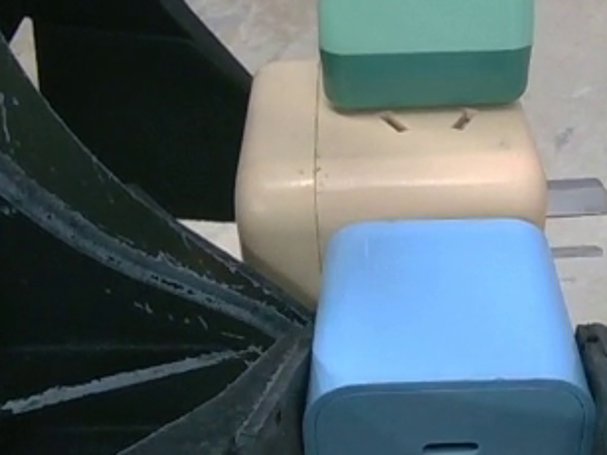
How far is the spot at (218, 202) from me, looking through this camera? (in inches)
8.7
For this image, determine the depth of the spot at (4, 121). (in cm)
12.0
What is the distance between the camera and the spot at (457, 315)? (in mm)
129
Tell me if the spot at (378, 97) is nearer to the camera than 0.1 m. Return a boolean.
false
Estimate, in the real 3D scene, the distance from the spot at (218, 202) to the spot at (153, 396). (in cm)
7.2
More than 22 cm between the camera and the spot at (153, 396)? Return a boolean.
false
